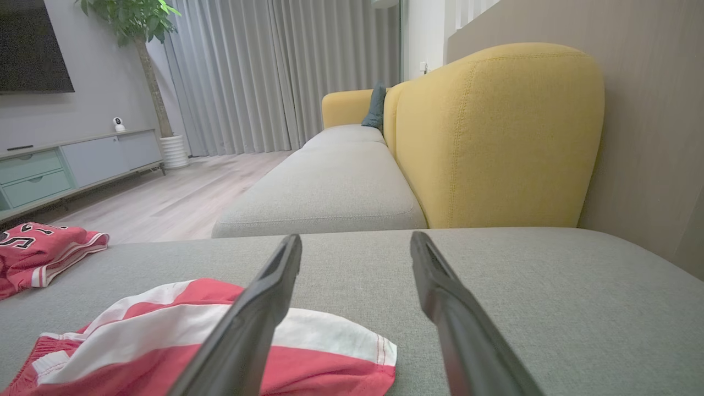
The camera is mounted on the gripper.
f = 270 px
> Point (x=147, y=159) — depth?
2655 mm
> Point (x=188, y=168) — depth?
3174 mm
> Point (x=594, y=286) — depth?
305 mm
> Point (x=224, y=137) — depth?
3814 mm
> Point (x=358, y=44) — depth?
3324 mm
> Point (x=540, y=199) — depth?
553 mm
